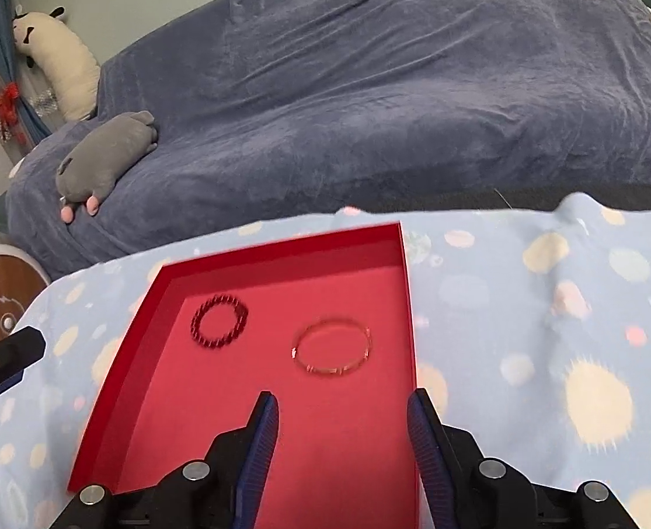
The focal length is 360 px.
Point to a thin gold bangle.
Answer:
(332, 345)

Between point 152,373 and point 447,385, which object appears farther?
point 152,373

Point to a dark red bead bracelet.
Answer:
(219,322)

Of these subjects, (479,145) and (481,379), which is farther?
(479,145)

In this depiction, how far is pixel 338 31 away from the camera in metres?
1.004

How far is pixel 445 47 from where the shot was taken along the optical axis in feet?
3.005

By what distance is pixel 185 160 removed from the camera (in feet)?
3.149

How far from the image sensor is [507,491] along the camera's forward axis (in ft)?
0.193

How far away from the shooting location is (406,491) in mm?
176

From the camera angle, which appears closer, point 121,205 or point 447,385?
point 447,385

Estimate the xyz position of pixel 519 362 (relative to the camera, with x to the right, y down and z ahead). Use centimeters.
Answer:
(13.5, 6.5, 21.9)

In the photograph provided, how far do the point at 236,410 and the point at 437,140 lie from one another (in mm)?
703

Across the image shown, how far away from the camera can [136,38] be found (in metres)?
1.272

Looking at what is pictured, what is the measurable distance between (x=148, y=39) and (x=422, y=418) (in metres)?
1.707

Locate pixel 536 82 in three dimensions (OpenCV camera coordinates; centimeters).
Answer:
(55.9, -52.0, 77.6)

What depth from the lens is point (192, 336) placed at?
1.062 feet

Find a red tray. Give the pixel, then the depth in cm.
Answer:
[340, 491], 18.6 cm

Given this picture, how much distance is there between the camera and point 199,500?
6.4 centimetres

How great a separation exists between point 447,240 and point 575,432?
0.216 m

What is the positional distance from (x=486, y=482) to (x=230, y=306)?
311 mm
